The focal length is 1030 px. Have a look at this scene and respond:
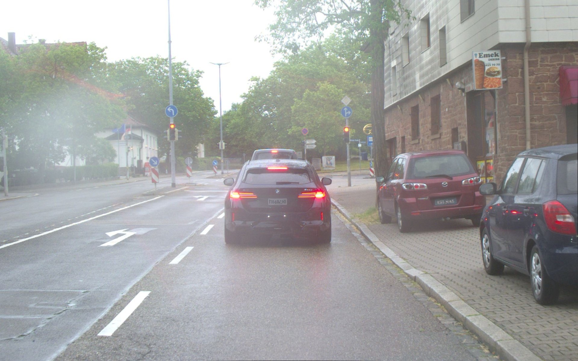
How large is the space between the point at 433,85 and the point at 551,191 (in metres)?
23.8

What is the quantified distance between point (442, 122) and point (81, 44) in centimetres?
4704

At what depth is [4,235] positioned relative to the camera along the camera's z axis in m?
21.2

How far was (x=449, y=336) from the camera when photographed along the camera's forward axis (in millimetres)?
8891

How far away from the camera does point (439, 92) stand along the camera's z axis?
3307 cm

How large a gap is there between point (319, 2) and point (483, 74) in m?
4.20

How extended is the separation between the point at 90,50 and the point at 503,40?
56890mm

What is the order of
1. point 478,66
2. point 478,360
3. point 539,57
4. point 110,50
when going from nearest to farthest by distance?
point 478,360 → point 539,57 → point 478,66 → point 110,50

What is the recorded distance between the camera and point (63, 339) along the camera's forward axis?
337 inches

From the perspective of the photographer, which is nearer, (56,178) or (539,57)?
(539,57)

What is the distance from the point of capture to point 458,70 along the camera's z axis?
28850 mm

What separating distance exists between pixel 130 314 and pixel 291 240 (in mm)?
7444

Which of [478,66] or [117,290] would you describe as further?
[478,66]

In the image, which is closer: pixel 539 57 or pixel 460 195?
pixel 460 195

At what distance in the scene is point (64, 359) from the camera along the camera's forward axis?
25.5 ft

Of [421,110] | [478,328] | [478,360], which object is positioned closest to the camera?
[478,360]

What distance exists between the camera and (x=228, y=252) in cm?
1676

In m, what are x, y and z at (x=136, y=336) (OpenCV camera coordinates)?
(-1.29, 1.36, 8.84)

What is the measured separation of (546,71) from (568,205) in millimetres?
14945

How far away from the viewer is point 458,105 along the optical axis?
30355 mm

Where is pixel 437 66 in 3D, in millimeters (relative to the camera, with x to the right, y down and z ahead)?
(4692, -3447, 32241)

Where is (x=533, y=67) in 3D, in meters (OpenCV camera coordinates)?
(5.59, -2.47, 23.36)

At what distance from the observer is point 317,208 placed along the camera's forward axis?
17366mm
